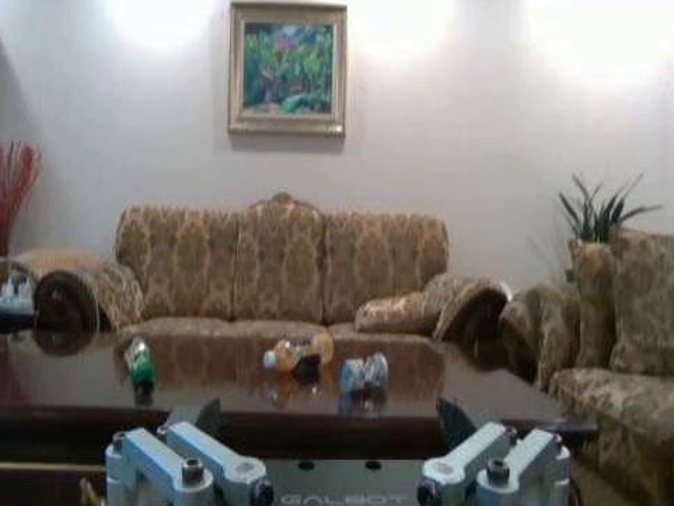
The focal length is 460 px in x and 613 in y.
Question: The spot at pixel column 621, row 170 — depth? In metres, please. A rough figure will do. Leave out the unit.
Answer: 3.2

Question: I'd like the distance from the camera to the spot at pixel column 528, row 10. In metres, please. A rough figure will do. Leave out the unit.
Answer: 3.2

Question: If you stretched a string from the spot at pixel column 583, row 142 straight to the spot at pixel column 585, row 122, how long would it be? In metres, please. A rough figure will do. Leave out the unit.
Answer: 0.1

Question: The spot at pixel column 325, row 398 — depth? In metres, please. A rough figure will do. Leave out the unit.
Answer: 1.1

